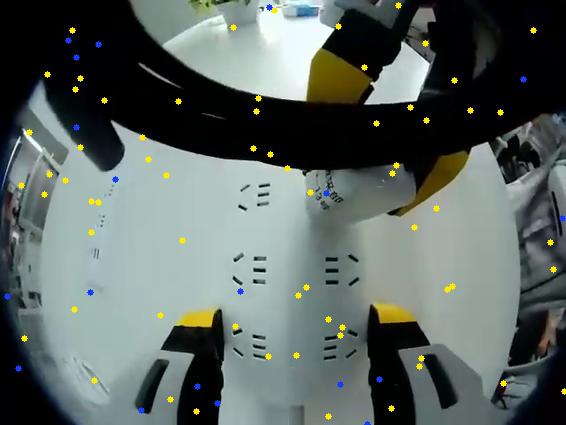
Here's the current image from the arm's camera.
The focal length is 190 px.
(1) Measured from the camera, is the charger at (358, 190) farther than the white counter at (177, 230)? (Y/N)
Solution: N
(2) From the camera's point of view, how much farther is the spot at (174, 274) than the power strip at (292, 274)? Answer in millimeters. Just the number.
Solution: 31
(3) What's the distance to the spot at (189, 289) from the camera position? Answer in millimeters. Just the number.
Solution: 120
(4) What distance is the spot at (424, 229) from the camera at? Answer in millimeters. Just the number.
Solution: 131
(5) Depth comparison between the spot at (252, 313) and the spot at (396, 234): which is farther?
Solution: spot at (396, 234)
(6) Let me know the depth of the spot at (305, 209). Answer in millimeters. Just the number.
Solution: 107
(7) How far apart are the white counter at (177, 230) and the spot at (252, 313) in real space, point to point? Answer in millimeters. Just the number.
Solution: 99
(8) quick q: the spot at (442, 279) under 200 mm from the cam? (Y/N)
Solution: Y
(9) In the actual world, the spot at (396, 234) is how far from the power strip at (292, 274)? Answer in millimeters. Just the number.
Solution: 88
